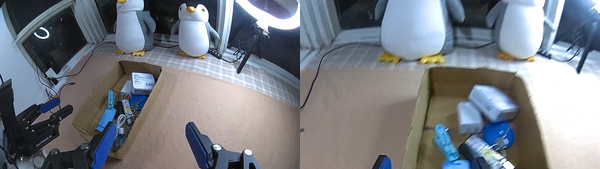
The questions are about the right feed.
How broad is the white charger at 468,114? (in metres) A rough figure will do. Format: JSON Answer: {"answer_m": 0.04}
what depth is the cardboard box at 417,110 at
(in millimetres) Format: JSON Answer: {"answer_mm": 272}
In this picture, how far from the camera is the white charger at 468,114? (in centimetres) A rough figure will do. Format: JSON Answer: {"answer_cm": 30}
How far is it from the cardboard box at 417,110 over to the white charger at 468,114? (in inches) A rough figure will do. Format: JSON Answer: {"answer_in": 3}
